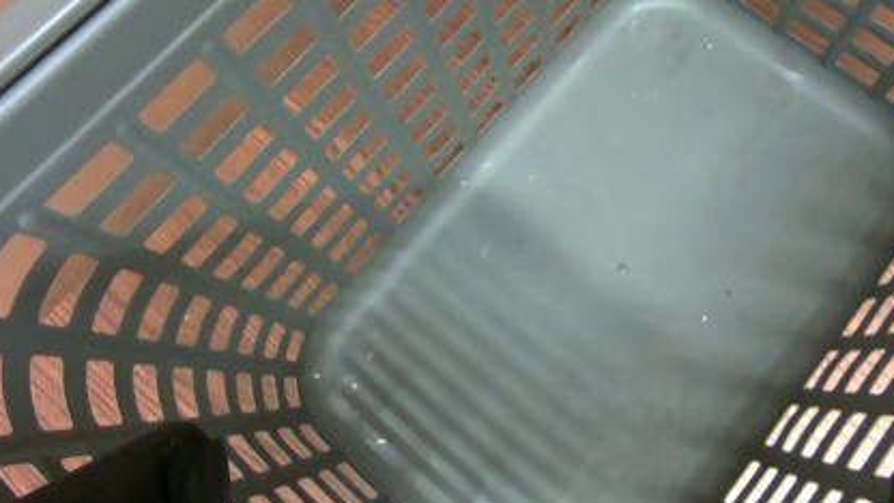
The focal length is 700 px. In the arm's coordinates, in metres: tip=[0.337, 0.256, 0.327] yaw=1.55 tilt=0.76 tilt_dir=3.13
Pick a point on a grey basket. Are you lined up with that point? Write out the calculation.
Grey basket: at (119, 151)
Spot straight below the gripper: (550, 445)
Offset right in the picture: about -0.115 m
Offset up in the picture: about 0.075 m
Picture right, in the arm's axes = (cos(yaw), sin(yaw)) = (cos(1.55), sin(1.55)) = (0.021, 1.000)
Picture up, in the arm's axes = (-sin(yaw), cos(yaw)) = (-1.000, 0.021)
Move = offset right * picture right + offset up * picture up = -0.115 * (0.021, 1.000) + 0.075 * (-1.000, 0.021) = (-0.077, -0.113) m
Goal = tip + move = (0.337, 0.256) + (-0.077, -0.113) = (0.260, 0.143) m
Distance to move = sqrt((-0.077)^2 + (-0.113)^2) = 0.137 m
Lined up (within 0.02 m)? 0.137 >= 0.02, so no
